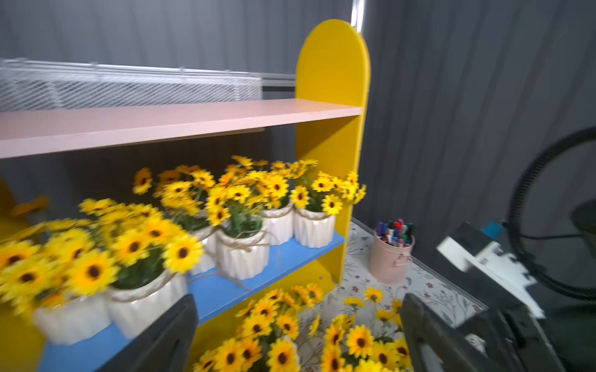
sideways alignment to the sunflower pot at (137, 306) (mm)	202 left
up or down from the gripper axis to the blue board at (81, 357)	down
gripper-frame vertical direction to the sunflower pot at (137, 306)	down
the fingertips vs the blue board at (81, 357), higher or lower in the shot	higher
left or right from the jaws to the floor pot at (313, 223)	right
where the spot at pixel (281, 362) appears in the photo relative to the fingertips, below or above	below
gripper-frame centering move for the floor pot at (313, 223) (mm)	31 right, then 166 down
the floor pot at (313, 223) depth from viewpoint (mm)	420
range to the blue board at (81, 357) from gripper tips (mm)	357
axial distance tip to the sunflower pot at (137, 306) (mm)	107
